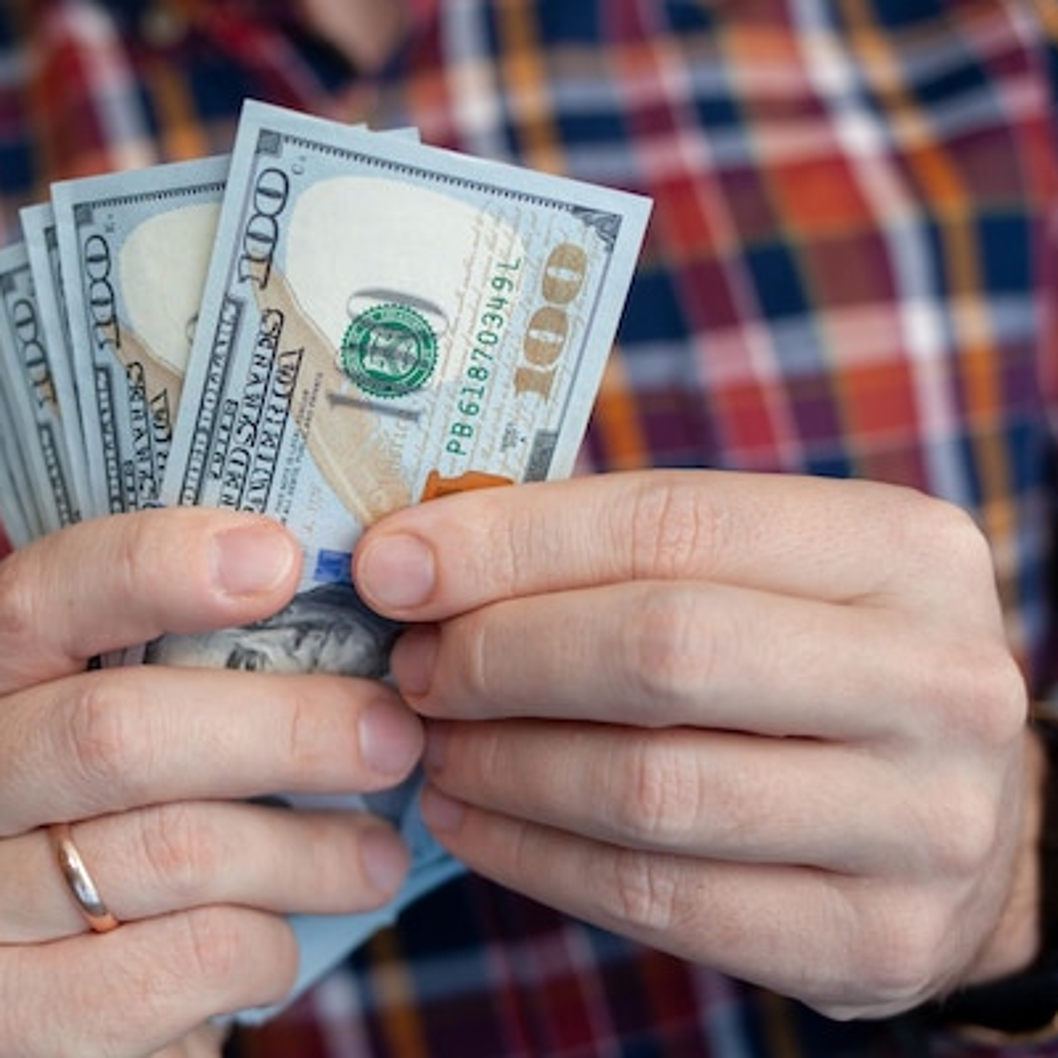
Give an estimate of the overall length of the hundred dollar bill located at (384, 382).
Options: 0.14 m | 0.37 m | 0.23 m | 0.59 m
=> 0.14 m
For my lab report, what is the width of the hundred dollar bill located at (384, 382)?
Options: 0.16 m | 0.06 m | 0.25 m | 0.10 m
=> 0.06 m
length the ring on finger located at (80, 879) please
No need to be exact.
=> 0.02 m
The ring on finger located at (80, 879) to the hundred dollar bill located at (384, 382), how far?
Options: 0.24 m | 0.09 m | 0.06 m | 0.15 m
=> 0.09 m
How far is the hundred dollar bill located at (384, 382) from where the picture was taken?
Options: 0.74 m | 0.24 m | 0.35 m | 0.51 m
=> 0.35 m
